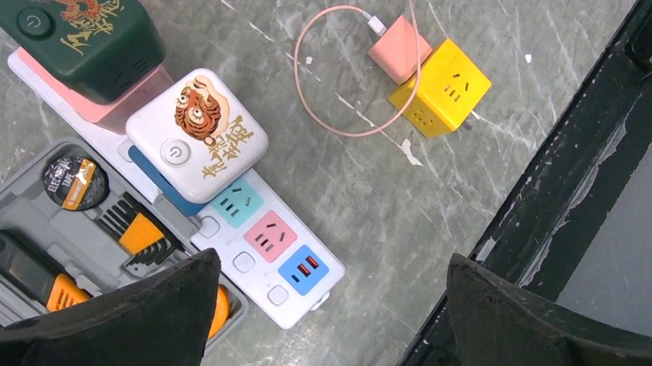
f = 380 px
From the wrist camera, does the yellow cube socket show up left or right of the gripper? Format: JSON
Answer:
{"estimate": "right"}
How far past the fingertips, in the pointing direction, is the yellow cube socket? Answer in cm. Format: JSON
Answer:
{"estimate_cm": 21.9}
